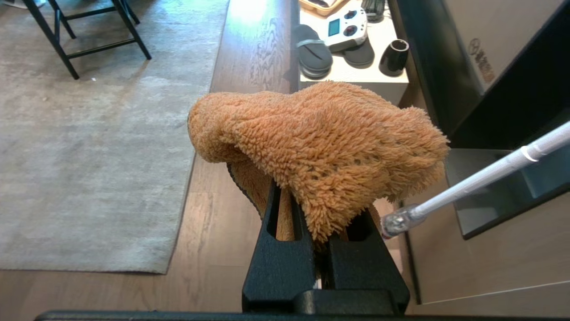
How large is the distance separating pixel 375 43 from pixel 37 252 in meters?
1.558

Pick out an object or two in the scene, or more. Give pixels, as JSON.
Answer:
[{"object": "fluffy orange cloth", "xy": [325, 142]}]

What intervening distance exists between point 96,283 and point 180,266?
309 mm

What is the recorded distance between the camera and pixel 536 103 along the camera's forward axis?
72.8cm

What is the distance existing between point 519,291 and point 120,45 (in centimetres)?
191.4

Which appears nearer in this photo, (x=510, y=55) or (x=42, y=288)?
(x=510, y=55)

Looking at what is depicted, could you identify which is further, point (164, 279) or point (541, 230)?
point (164, 279)

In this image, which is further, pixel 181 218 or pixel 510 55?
pixel 181 218

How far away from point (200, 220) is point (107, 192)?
0.438m

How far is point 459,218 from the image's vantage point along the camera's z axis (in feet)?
2.488

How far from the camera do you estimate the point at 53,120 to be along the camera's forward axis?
4.681 ft

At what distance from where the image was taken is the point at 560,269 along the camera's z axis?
0.486 metres

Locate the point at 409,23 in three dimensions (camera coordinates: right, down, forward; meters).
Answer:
(0.514, -0.557, 1.122)

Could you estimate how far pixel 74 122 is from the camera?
55.97 inches

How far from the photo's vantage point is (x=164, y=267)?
3.541ft

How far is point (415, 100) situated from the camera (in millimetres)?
1073

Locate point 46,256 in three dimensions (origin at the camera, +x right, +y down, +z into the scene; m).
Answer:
(-0.918, 0.365, 1.103)

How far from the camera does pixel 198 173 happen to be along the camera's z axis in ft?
4.221
